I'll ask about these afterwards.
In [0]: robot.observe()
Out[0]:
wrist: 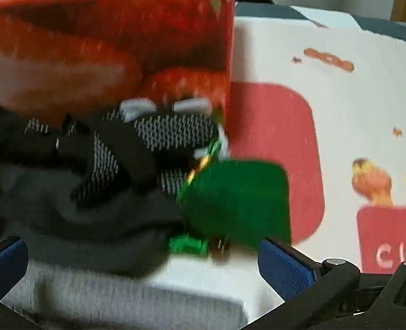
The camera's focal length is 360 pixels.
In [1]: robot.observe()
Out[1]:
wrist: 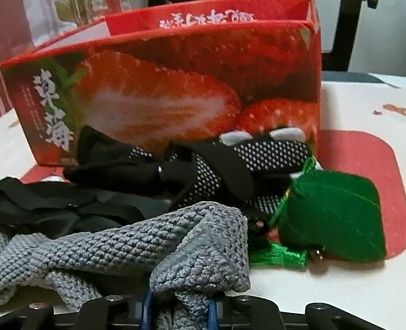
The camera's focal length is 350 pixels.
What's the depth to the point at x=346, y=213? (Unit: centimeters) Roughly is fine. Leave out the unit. 17
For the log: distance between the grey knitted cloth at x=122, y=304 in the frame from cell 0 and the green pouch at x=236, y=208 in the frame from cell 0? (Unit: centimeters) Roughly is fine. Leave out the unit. 7
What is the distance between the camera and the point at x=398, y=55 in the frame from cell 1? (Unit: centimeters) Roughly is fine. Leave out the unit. 107
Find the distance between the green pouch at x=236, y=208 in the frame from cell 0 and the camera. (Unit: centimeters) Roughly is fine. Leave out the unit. 18
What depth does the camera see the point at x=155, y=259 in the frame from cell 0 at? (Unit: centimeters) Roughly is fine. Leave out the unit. 21
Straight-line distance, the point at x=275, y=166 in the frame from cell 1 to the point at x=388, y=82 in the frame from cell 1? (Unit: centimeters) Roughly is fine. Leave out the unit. 35
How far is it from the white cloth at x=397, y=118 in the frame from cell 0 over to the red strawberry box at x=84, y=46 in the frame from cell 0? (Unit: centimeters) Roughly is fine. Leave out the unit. 28
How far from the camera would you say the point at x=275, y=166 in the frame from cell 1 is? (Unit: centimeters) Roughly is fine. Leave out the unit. 23
